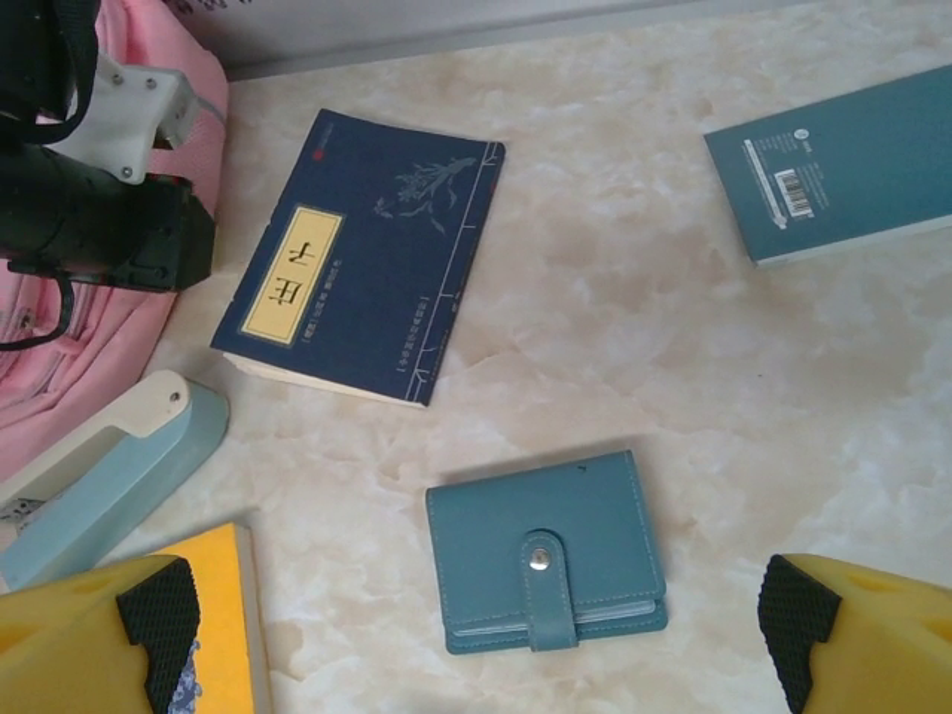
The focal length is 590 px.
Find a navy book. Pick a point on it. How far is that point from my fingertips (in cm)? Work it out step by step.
Where the fingertips would meet: at (480, 584), depth ~ 9.3 cm
Navy book: at (366, 275), depth ~ 35.8 cm
Forward = object depth - fingertip depth = 35.8 - 9.3 = 26.5 cm
Right of the fingertips ~ -6.8 cm
Down from the fingertips ~ -8.9 cm
Total distance = sqrt(forward**2 + right**2 + down**2) = sqrt(26.5**2 + (-6.8)**2 + (-8.9)**2) = 28.8 cm
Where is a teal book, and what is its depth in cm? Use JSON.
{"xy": [841, 164], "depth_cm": 31.4}
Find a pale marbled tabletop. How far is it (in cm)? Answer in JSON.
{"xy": [640, 342], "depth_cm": 31.8}
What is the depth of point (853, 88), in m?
0.346
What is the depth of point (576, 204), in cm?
36.4
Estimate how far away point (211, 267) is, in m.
0.424
